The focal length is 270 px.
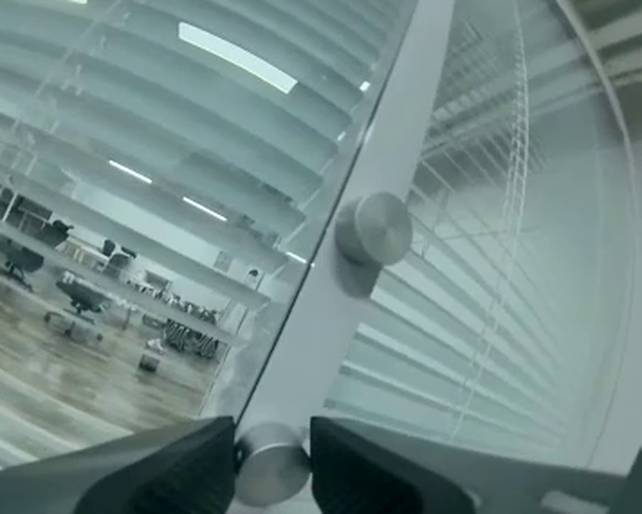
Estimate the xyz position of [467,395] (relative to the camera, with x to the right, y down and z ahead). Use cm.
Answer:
(12.2, 10.8, 19.5)

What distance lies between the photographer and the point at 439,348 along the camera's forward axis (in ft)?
0.562

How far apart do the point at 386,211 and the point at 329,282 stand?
0.113 feet

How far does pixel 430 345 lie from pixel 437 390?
0.039 metres

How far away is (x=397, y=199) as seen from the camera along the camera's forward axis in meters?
0.107

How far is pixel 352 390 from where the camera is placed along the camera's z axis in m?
0.140

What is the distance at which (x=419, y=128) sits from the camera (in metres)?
0.140

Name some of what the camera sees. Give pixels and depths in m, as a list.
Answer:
- grey frame post (408, 101): 0.136 m
- small round knob (275, 469): 0.090 m

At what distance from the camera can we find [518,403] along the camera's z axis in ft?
0.800

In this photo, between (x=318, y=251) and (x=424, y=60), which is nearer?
(x=318, y=251)

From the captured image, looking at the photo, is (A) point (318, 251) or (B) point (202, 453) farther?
(A) point (318, 251)

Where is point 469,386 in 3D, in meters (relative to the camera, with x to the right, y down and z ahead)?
(0.123, 0.100, 0.196)

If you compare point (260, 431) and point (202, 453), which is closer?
point (202, 453)

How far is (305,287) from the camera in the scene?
9.9 centimetres

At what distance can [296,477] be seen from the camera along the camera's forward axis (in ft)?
0.303

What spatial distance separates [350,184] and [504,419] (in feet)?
0.936

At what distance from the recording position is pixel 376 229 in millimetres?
101
